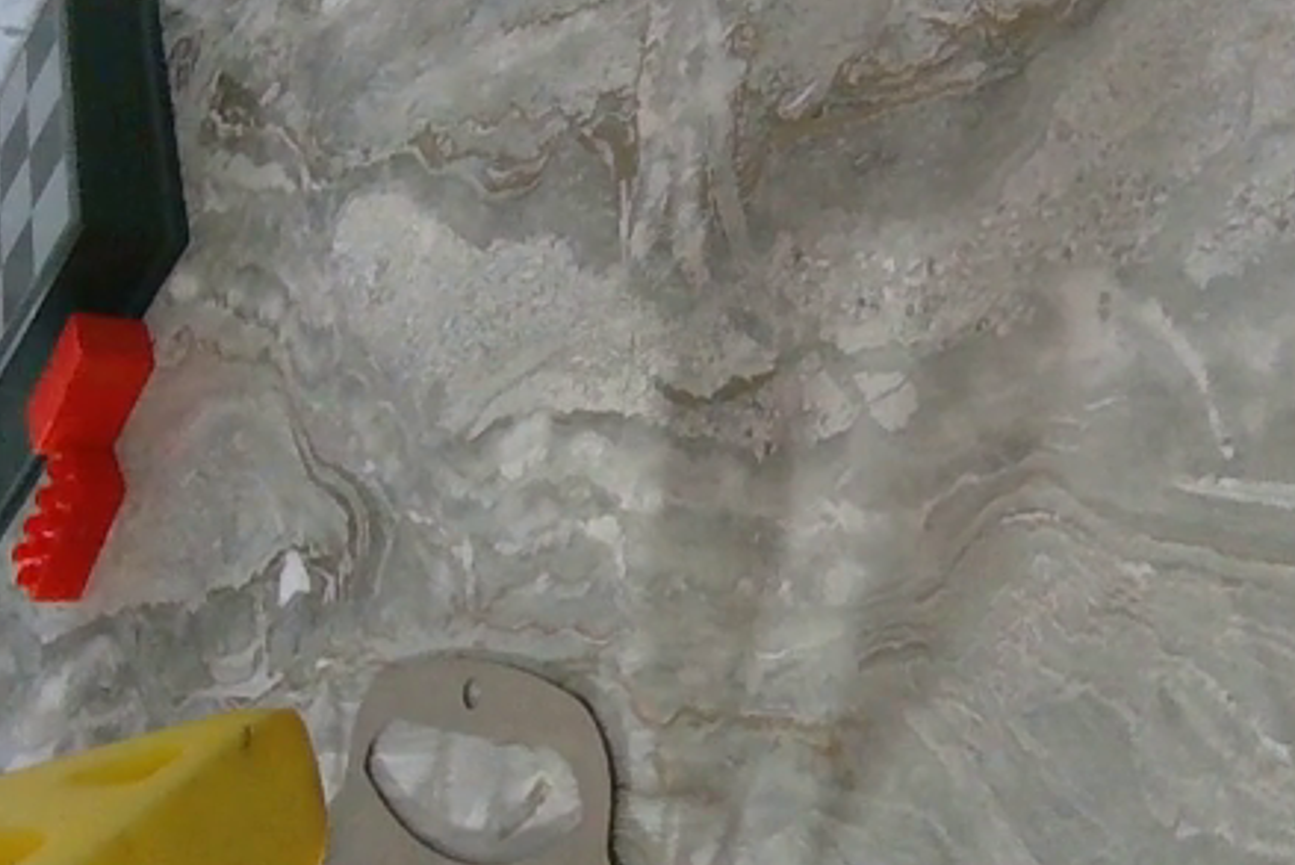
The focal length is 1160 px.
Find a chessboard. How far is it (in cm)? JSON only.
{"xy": [63, 222], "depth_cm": 49.1}
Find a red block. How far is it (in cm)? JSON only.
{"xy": [95, 376], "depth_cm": 49.2}
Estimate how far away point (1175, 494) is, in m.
0.192
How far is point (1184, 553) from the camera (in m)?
0.189
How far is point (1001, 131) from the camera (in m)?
0.228
